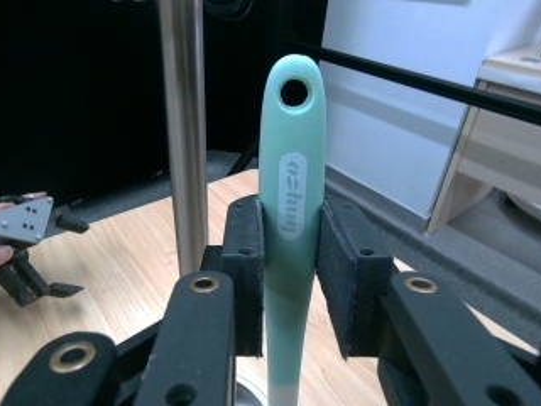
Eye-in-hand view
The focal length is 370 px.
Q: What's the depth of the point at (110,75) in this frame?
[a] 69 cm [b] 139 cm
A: b
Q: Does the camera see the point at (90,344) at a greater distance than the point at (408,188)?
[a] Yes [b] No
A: b
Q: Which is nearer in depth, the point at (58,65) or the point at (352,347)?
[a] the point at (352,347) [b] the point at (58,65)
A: a
